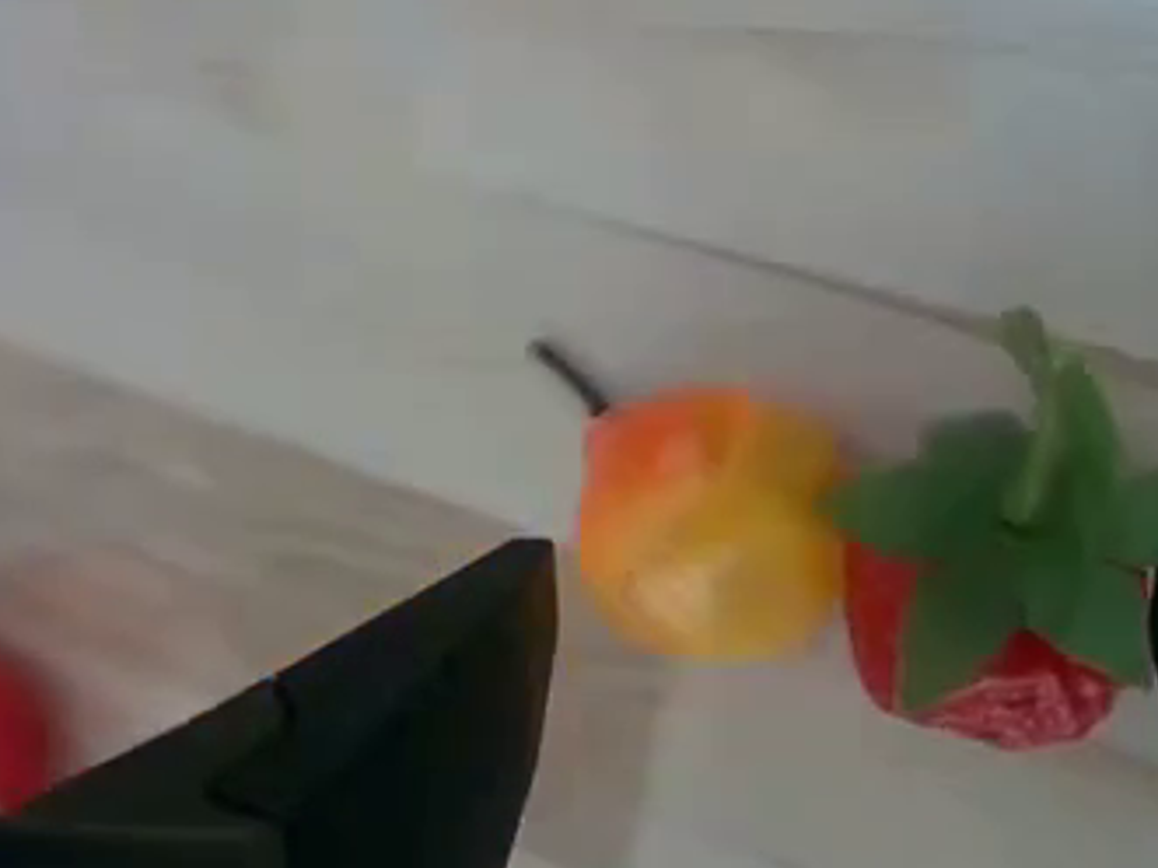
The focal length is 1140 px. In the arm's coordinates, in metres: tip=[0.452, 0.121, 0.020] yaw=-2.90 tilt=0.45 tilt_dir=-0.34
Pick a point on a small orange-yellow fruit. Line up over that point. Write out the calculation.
Small orange-yellow fruit: pixel (708, 519)
Going straight down, the gripper lands at: (897, 551)
Offset right in the picture ~ -0.020 m
Offset up in the picture ~ 0.003 m
Picture right, in the arm's axes = (cos(yaw), sin(yaw)) = (cos(-2.90), sin(-2.90)) = (-0.971, -0.239)
Picture up, in the arm's axes = (-sin(yaw), cos(yaw)) = (0.239, -0.971)
Move = offset right * picture right + offset up * picture up = -0.020 * (-0.971, -0.239) + 0.003 * (0.239, -0.971) = (0.020, 0.002) m
Target = tip + move = (0.452, 0.121) + (0.020, 0.002) = (0.472, 0.123) m
Length of the move = sqrt(0.020**2 + 0.002**2) = 0.02010 m
Already lined up (within 0.02 m)? 0.02010 >= 0.02, so no
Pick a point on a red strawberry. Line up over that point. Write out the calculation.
Red strawberry: pixel (1005, 617)
Going straight down, the gripper lands at: (897, 551)
Offset right in the picture ~ 0.012 m
Offset up in the picture ~ -0.005 m
Picture right, in the arm's axes = (cos(yaw), sin(yaw)) = (cos(-2.90), sin(-2.90)) = (-0.971, -0.239)
Picture up, in the arm's axes = (-sin(yaw), cos(yaw)) = (0.239, -0.971)
Move = offset right * picture right + offset up * picture up = 0.012 * (-0.971, -0.239) + (-0.005) * (0.239, -0.971) = (-0.013, 0.002) m
Target = tip + move = (0.452, 0.121) + (-0.013, 0.002) = (0.439, 0.123) m
Length of the move = sqrt((-0.013)**2 + 0.002**2) = 0.013 m
Already lined up (within 0.02 m)? 0.013 < 0.02, so yes
